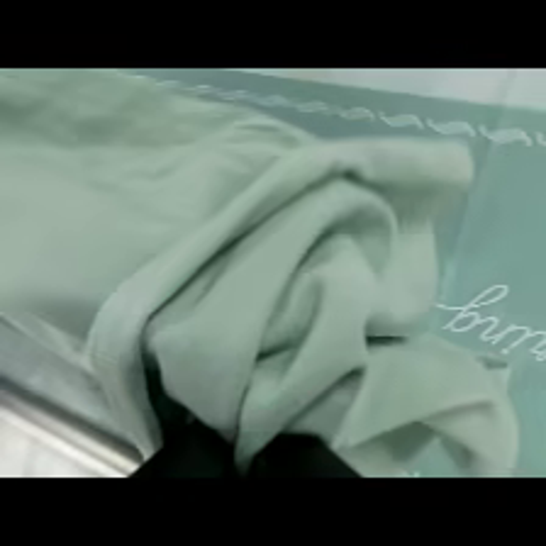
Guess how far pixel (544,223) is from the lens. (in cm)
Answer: 34.6 cm or so.
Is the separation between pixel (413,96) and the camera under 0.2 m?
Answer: no
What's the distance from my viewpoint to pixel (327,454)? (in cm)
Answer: Maybe 14.4 cm.
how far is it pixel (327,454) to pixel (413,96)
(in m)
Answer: My estimate is 0.326 m.
